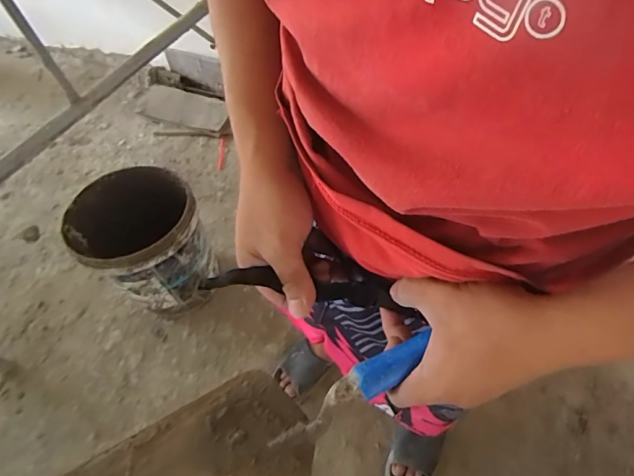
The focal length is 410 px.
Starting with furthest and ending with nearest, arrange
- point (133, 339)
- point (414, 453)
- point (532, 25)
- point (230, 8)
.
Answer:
point (133, 339)
point (414, 453)
point (230, 8)
point (532, 25)

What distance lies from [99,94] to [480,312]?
1275 mm

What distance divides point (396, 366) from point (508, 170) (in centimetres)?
16.9

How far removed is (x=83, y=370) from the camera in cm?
125.8

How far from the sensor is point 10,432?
118.2cm

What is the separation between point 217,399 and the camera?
35.4 cm

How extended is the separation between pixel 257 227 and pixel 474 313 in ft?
0.557

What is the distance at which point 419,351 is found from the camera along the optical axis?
0.297 m

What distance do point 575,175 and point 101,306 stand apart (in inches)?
57.13

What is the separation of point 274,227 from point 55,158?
1746mm

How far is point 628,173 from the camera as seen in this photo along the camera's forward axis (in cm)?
15.3

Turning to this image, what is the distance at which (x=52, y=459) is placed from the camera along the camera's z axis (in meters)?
1.125

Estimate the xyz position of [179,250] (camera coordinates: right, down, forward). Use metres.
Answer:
(-0.333, 0.028, 1.070)

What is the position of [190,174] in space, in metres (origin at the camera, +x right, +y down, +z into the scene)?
(-0.483, -0.250, 1.656)

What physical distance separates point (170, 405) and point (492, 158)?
1.210 m

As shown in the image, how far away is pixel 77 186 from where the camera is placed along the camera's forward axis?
1.672 meters

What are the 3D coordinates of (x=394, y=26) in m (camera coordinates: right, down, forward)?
(0.038, -0.103, 0.194)

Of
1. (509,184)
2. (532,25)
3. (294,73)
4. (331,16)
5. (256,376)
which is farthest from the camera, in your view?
(256,376)

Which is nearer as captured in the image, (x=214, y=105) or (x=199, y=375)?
(x=199, y=375)

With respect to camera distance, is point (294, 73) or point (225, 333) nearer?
point (294, 73)

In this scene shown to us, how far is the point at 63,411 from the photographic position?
119.5 centimetres

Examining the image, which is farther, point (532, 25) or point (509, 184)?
point (509, 184)

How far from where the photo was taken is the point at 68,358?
4.216 ft
